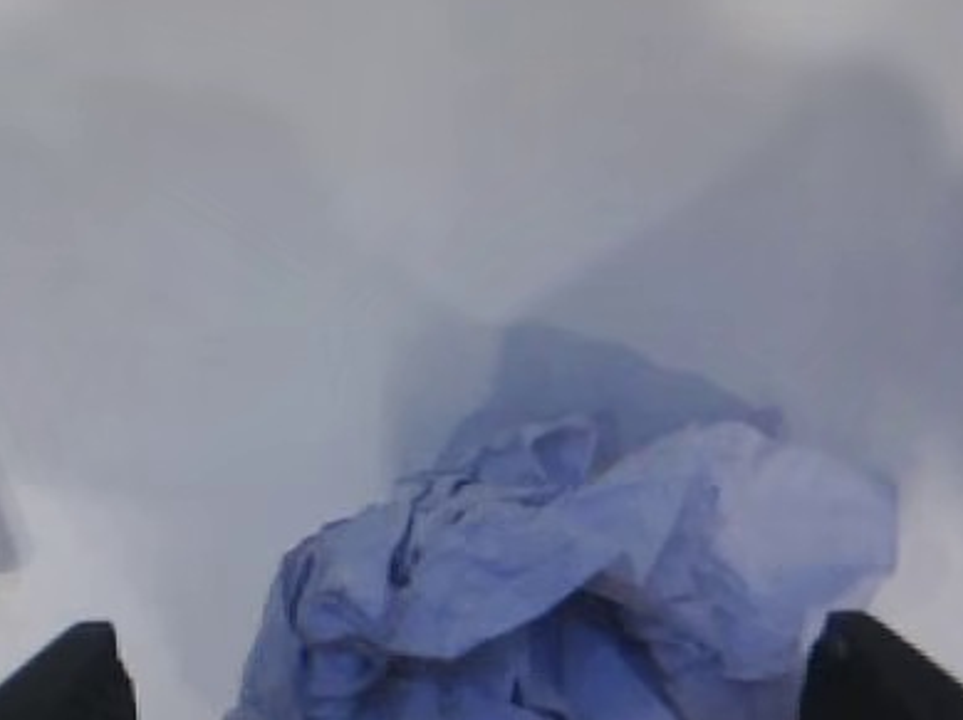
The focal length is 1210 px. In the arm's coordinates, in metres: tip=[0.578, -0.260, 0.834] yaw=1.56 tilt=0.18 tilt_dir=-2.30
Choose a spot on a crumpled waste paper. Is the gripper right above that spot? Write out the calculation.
Crumpled waste paper: at (565, 644)
Where the gripper would land: (458, 653)
Error right in the image ≈ 0.011 m
Error up in the image ≈ 0.000 m
Image right, in the arm's axes = (cos(yaw), sin(yaw)) = (cos(1.56), sin(1.56)) = (0.011, 1.000)
Image up, in the arm's axes = (-sin(yaw), cos(yaw)) = (-1.000, 0.011)
Move = error right × image right + error up × image up = 0.011 × (0.011, 1.000) + 0.000 × (-1.000, 0.011) = (0.000, 0.011) m
Target = tip + move = (0.578, -0.260) + (0.000, 0.011) = (0.578, -0.249) m
Distance to move = √(0.000² + 0.011²) = 0.011 m
Lined up (within 0.02 m)? 0.011 < 0.02, so yes
